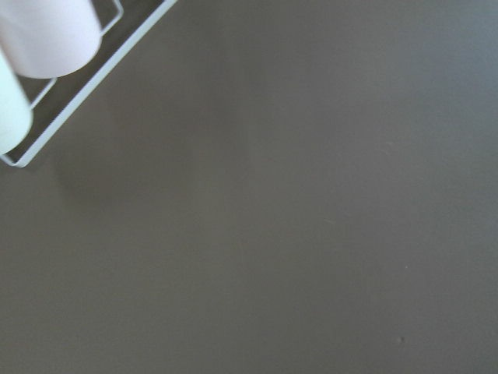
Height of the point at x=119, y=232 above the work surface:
0.0 cm.
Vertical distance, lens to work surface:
35.0 cm.
